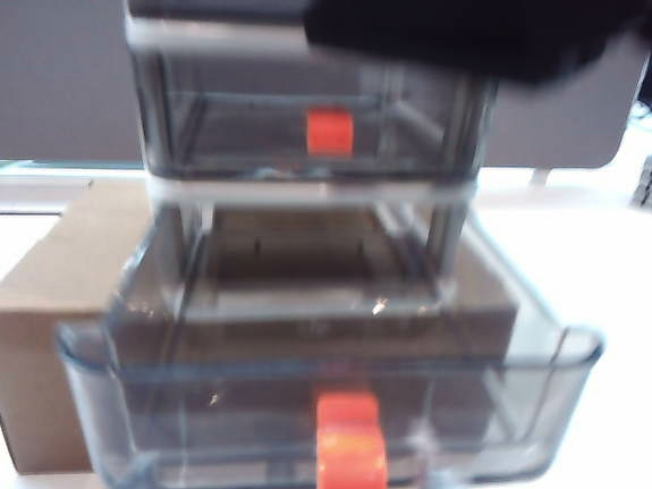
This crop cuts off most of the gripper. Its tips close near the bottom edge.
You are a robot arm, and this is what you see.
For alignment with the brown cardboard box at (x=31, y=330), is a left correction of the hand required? Yes.
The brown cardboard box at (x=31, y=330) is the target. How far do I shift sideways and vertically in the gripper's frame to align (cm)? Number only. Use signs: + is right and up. (-11.6, -4.3)
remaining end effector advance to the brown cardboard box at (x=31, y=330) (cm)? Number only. 10.8
